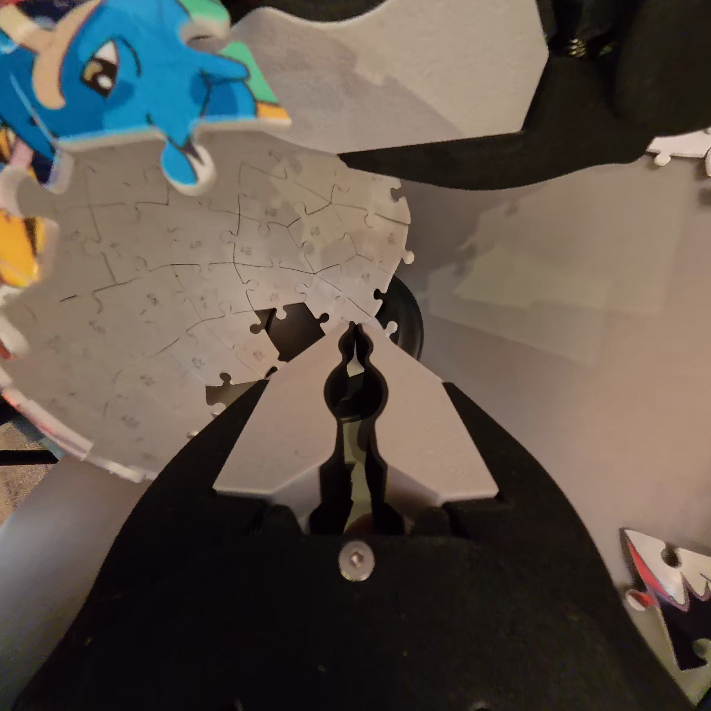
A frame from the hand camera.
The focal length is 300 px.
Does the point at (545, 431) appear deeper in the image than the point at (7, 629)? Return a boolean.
False
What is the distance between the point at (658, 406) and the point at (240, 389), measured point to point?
0.182 m
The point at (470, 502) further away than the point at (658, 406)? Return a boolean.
False
